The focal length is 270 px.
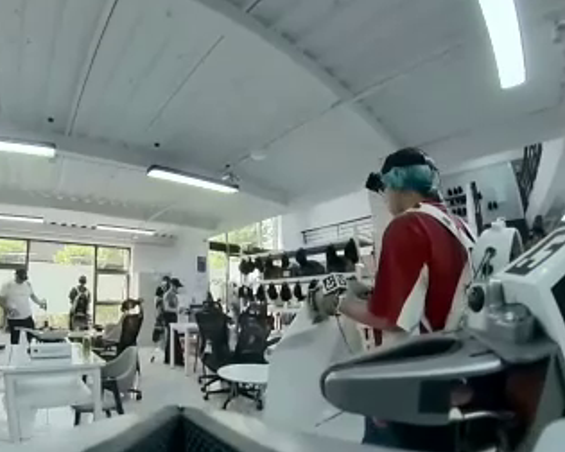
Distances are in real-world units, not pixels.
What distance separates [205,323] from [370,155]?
2.787 meters

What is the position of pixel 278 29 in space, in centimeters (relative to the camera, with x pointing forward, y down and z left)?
(170.6, -128.9, -6.8)

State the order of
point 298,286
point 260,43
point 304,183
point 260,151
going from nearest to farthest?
1. point 260,43
2. point 260,151
3. point 298,286
4. point 304,183

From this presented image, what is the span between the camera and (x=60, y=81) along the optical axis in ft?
5.037

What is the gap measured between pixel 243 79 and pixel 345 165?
1.900 metres

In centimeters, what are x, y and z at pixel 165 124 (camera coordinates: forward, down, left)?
(240.5, -101.6, 104.1)

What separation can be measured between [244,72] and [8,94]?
1942mm

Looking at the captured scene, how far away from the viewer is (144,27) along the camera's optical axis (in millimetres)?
1441

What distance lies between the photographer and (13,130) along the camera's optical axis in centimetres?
167.0

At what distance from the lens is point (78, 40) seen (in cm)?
131.8

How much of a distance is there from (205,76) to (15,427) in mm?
2671

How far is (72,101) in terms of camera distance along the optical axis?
176.1 centimetres

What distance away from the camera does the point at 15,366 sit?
30.39 inches

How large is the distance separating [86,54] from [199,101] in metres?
0.996

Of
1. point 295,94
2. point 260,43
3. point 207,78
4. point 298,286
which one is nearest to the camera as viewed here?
point 260,43

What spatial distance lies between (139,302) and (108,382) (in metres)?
1.258

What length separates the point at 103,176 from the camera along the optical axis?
3011 mm

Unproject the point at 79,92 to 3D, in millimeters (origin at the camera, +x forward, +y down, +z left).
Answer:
(1696, -1179, 1497)

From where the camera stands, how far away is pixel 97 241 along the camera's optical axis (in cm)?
370.6

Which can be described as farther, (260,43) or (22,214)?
(22,214)

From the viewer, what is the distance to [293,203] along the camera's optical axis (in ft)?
14.468

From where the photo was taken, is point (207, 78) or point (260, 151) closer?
point (207, 78)

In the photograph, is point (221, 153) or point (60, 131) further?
point (221, 153)
